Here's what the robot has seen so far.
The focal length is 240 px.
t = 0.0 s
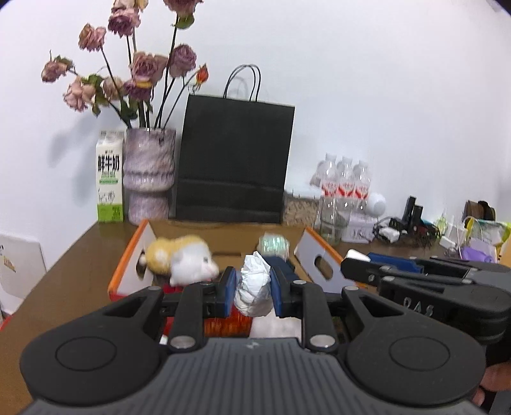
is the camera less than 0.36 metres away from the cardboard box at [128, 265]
Yep.
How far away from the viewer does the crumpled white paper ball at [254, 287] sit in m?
0.125
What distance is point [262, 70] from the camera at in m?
0.575
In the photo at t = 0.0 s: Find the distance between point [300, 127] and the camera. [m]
0.644
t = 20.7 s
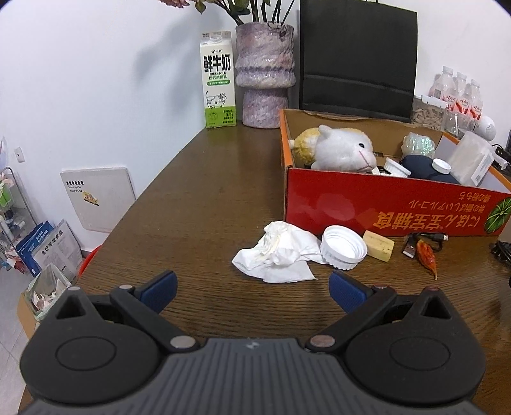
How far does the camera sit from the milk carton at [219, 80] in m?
0.467
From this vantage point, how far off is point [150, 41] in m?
0.493
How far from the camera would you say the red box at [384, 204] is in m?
0.191
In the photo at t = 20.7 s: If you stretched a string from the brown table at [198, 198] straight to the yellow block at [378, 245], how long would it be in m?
0.209
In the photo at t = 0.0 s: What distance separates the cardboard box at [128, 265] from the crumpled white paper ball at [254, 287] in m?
0.232
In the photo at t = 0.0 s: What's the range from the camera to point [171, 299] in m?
0.091
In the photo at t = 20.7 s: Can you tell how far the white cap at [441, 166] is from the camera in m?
0.249
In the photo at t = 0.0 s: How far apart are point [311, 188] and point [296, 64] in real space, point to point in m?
0.366
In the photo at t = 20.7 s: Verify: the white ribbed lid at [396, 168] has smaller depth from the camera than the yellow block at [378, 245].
Nope.
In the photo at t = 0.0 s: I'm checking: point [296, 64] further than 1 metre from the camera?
Nope.
